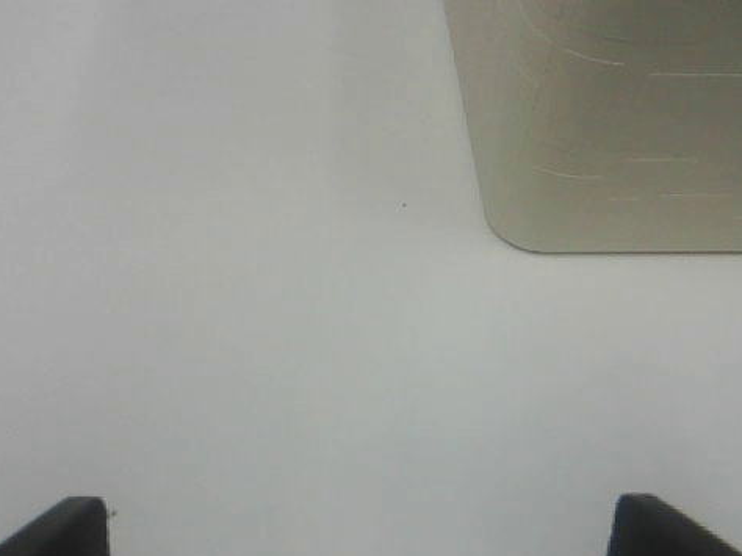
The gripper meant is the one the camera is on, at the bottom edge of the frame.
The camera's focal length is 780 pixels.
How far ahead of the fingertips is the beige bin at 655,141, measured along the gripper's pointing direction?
That'd be 0.232 m.
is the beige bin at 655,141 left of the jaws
No.
